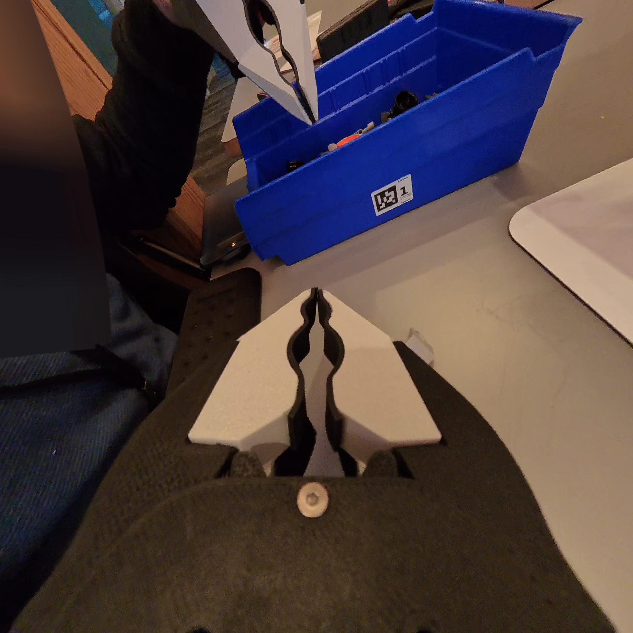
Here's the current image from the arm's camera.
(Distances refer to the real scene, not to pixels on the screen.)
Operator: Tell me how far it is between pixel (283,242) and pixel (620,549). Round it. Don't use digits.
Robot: thirty-one centimetres
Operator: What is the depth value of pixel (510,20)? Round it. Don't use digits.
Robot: twenty-three centimetres
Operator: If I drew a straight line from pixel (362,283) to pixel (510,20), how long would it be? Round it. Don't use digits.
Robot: twenty-five centimetres
